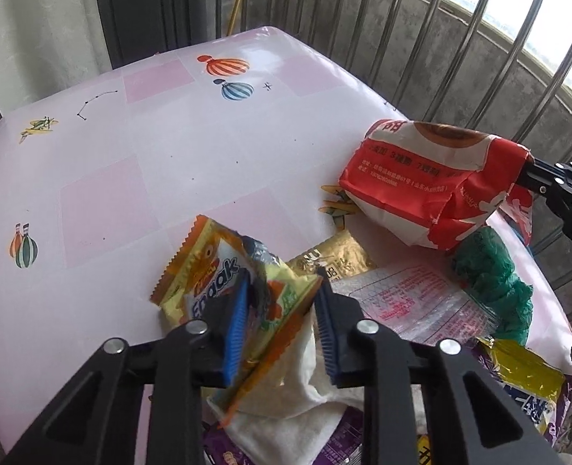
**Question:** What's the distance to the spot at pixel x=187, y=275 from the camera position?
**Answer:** about 0.161 meters

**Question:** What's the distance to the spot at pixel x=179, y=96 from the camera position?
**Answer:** about 0.293 meters

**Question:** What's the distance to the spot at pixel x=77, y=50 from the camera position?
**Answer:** about 0.427 meters

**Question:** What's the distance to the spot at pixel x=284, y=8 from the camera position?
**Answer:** about 1.154 meters

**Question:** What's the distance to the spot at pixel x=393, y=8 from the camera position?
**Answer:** about 0.689 meters

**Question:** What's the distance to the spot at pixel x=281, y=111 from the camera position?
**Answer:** about 0.293 meters

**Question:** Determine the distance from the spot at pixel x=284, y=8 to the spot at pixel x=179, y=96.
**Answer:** about 1.376 meters

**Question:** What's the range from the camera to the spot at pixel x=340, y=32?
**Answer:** about 0.985 meters

